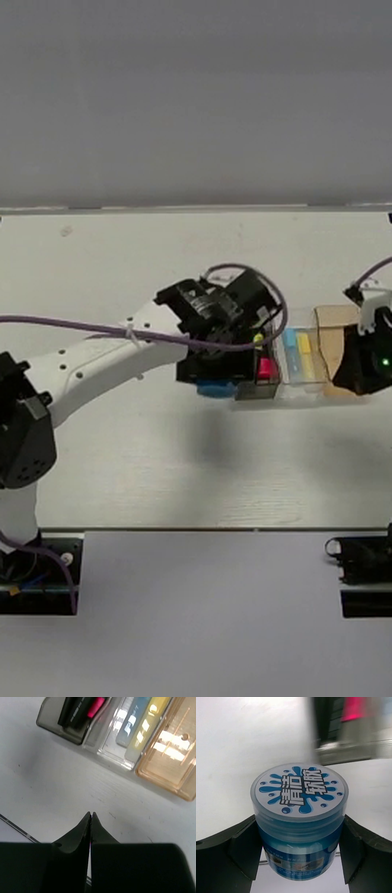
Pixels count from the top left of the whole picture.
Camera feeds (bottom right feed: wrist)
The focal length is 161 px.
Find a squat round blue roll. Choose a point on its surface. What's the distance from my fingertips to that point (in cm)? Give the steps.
Where the fingertips would meet: at (301, 814), depth ≈ 14.9 cm
Squat round blue roll: at (299, 819), depth ≈ 8.6 cm
Ahead = object depth − fingertip depth = 8.6 − 14.9 = -6.3 cm
Right of the fingertips ≈ 0.1 cm
Down from the fingertips ≈ -0.4 cm
Straight-line distance = √(ahead² + right² + down²) = √((-6.3)² + 0.1² + (-0.4)²) = 6.3 cm
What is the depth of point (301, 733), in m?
0.236
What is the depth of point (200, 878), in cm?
6.1
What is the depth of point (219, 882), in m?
0.072
